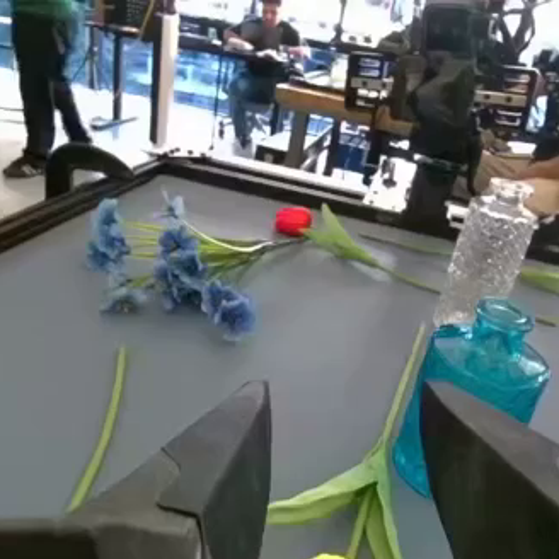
[request] In the robot's wrist image, does the tool tip move up or down to aim at the loose green stem @ 106,430?
[reply] down
[request] From the tips of the fingers, how far forward along the approach axis is the loose green stem @ 106,430?
[reply] about 17.1 centimetres
[request] how far is the loose green stem @ 106,430 off the gripper centerline, left or right?
[reply] 11.7 centimetres to the left
